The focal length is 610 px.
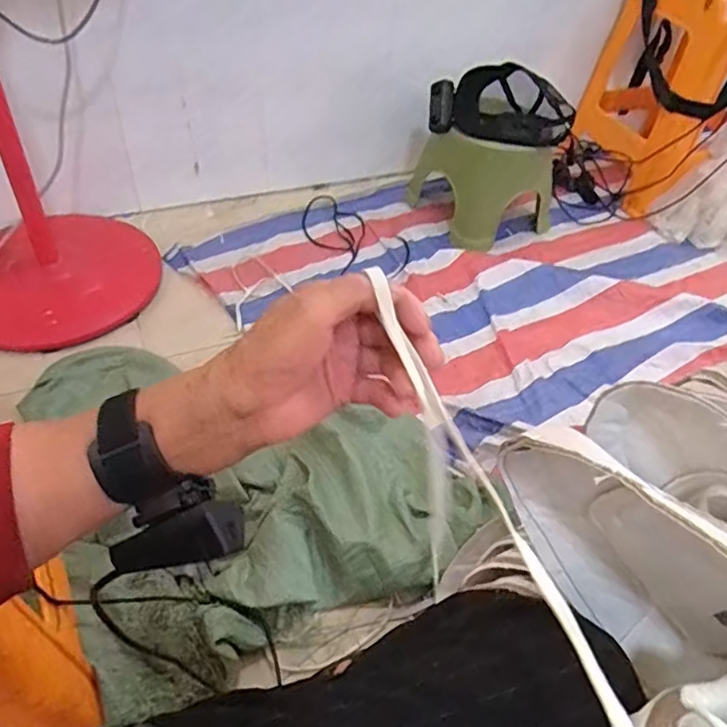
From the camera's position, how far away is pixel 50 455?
0.321 meters

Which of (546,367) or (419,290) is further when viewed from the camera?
(419,290)

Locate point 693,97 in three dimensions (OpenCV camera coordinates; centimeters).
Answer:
(77.4, -62.6, 144.3)

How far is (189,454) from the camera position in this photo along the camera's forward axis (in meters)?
0.324

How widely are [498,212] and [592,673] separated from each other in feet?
4.518

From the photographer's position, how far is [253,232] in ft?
5.264

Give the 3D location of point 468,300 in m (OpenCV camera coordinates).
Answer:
(0.230, -0.137, 1.345)

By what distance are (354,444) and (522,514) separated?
0.557 m

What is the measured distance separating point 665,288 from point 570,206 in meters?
0.413

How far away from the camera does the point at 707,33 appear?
138.9 cm

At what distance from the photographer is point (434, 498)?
0.939 meters

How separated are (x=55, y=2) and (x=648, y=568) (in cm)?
140.1

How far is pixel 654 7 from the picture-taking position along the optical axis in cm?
150.7

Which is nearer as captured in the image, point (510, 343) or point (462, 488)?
point (462, 488)

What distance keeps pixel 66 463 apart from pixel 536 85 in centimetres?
137.1

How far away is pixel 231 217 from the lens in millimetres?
1690

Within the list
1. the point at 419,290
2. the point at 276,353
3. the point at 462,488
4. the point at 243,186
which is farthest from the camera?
the point at 243,186

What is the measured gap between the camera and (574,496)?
0.404 metres

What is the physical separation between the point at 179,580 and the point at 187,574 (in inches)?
0.49

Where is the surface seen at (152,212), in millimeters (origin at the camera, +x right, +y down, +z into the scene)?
(-606, -435, 1768)

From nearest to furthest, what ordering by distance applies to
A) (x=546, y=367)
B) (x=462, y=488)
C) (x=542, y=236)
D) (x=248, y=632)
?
(x=248, y=632) < (x=462, y=488) < (x=546, y=367) < (x=542, y=236)

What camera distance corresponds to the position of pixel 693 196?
60.63 inches
